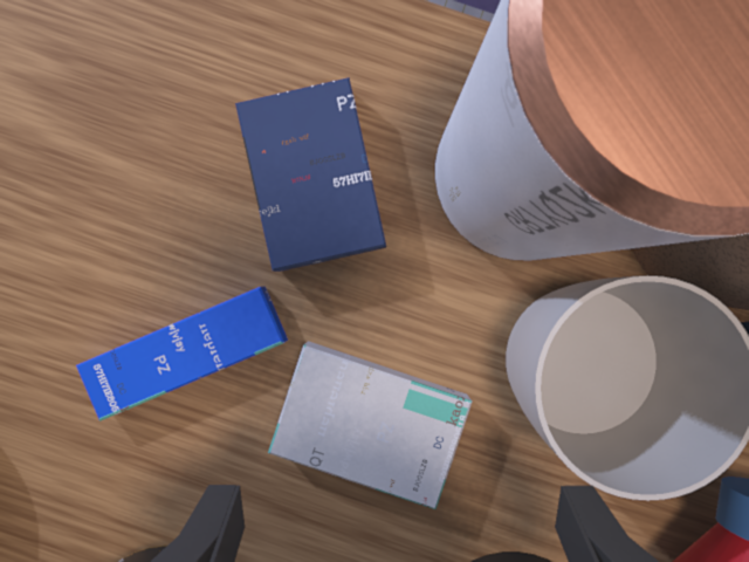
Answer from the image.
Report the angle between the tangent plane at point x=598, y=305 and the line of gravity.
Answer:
Roughly 90°
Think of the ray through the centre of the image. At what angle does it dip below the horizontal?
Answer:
Roughly 89°
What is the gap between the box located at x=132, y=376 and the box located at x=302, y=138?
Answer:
Roughly 0.8 centimetres
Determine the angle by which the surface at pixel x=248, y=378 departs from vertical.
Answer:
Roughly 90°
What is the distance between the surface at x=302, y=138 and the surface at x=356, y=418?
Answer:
Roughly 10.1 centimetres
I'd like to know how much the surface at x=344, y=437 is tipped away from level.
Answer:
Roughly 0°
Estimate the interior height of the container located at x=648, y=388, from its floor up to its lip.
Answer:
Roughly 4.8 centimetres
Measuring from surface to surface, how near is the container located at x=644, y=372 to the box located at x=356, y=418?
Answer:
Roughly 1.5 centimetres
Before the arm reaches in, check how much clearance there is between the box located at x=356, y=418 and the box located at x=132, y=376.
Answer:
Roughly 0.7 centimetres
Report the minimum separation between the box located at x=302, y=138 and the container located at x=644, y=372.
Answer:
Roughly 5.5 centimetres
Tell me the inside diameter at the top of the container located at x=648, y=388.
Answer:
Roughly 6.0 centimetres
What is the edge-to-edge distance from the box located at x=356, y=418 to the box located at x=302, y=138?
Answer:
Roughly 2.8 centimetres
